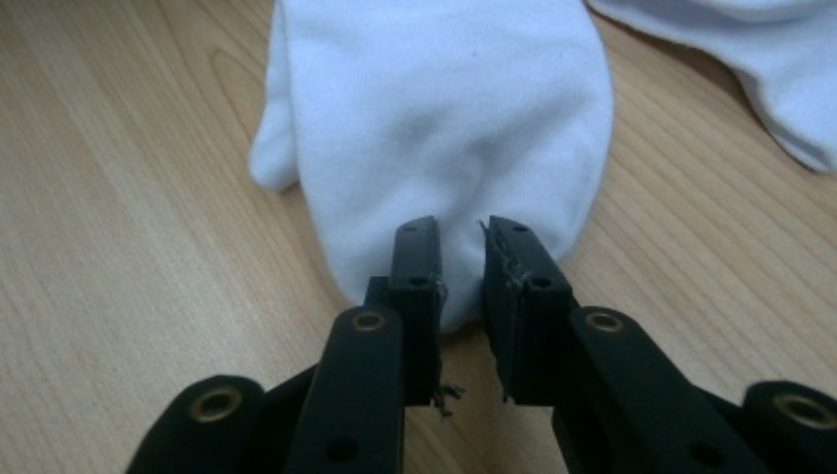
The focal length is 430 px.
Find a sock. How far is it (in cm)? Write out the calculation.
Pixel: (441, 105)
Edge pixels: (251, 165), (603, 165)
Size in pixels = 603 - 251 = 352 px
Actual size: about 8.6 cm
Distance from the camera = focal length * actual size / size in pixels = 430 * 8.6 / 352 = 10.5 cm
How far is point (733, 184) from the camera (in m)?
0.128
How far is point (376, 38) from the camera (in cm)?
10.2
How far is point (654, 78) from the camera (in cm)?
14.1
